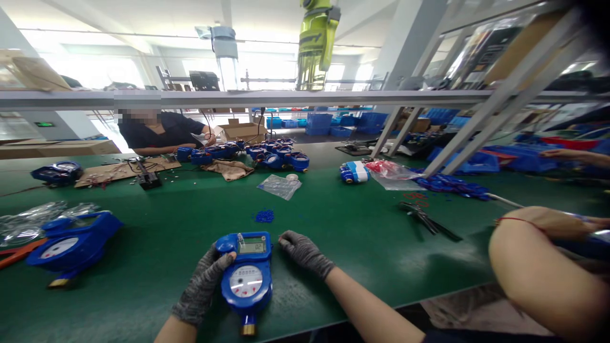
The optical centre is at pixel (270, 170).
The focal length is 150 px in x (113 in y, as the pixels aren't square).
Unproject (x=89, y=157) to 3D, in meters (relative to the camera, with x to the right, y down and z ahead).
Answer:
(-1.587, -0.156, 1.295)

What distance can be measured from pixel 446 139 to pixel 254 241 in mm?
1397

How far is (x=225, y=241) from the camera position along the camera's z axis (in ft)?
1.00

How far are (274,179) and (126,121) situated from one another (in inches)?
43.52

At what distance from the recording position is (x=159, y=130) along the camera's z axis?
1.08 metres

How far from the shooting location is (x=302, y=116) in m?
5.21

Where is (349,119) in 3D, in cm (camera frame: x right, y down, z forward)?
(305.4, -262.1, 564.3)

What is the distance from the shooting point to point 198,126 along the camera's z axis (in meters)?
1.20

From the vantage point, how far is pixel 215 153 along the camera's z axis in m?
0.91

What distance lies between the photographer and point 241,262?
283 millimetres

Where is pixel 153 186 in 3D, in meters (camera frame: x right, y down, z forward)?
(-0.556, 0.097, 0.710)

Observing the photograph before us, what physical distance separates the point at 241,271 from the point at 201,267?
75 millimetres

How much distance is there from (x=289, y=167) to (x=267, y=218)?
412 mm

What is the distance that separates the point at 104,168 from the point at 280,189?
1109 millimetres

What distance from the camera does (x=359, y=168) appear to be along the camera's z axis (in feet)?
2.30

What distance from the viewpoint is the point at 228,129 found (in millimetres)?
2812

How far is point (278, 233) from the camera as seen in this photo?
1.479ft
